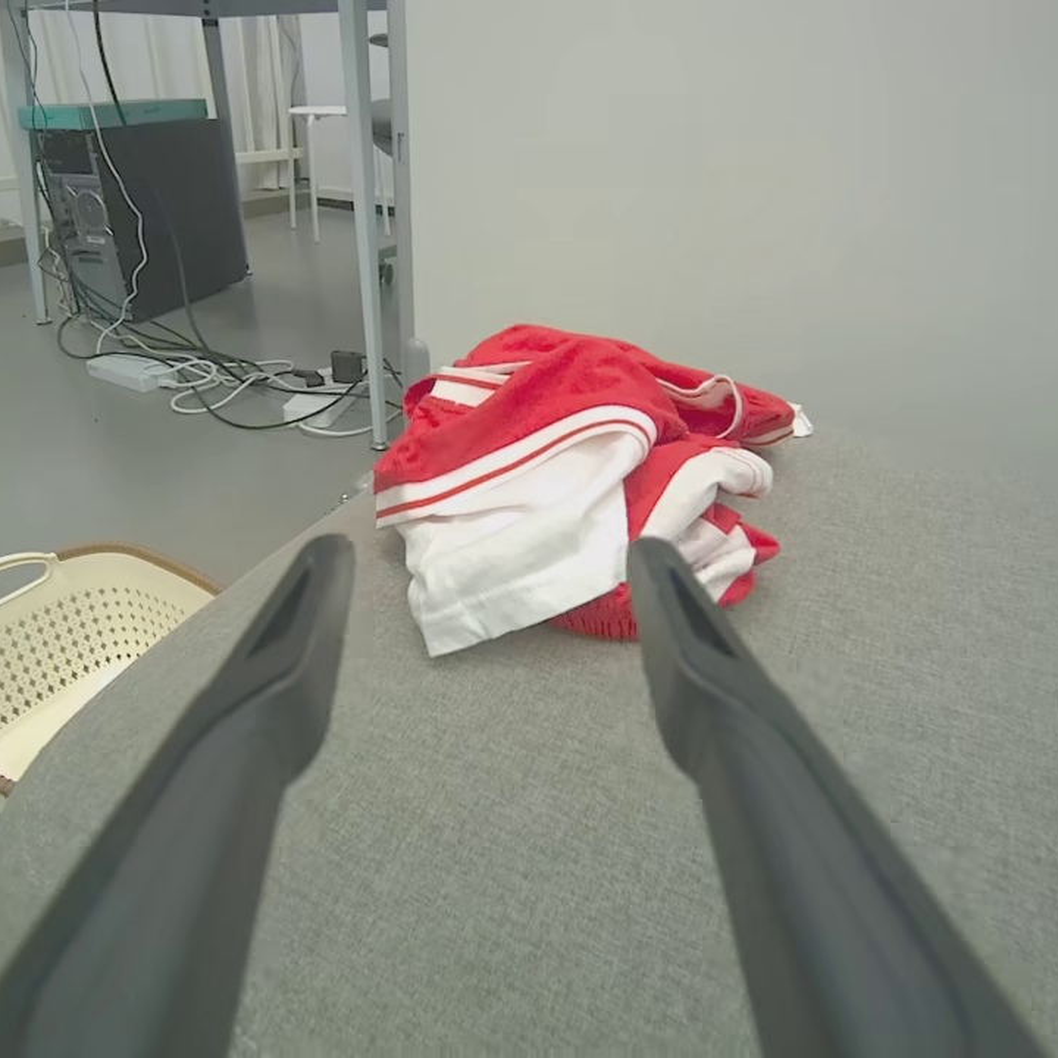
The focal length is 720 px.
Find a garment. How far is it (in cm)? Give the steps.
Location: (563, 453)
Edges: (378, 501), (761, 461)
Span in the image = sqrt((761 - 378)^2 + (501 - 461)^2) = 385 px
True span ≈ 17.2 cm
Depth = focal length * true span / span in the image = 720 * 17.2 / 385 = 32.2 cm
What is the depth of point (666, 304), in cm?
83.7
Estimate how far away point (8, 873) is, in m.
0.227
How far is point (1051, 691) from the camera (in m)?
0.267
